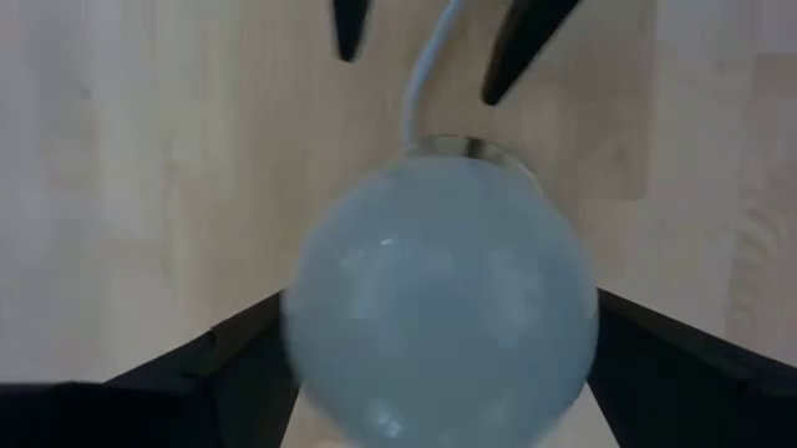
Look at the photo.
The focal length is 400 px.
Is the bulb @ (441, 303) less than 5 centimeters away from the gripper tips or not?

Yes

